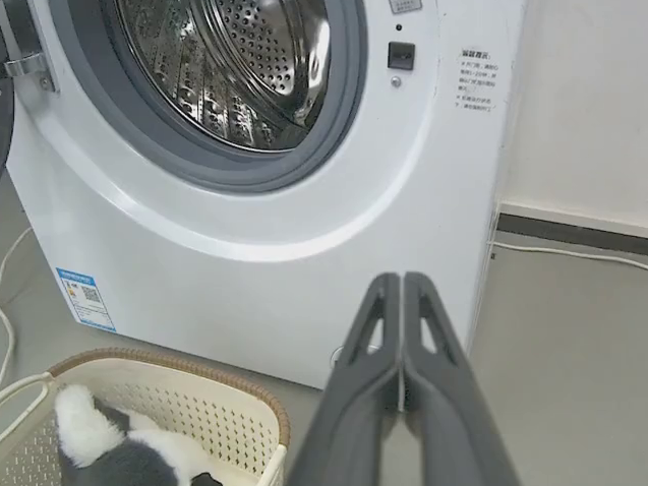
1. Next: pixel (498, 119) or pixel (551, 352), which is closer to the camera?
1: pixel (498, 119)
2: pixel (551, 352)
1: pixel (498, 119)
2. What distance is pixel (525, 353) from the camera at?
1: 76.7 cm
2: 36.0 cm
1: 76.7 cm
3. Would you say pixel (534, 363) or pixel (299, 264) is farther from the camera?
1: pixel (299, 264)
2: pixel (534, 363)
2: pixel (534, 363)
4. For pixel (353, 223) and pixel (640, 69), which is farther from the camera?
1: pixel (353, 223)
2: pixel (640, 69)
2: pixel (640, 69)
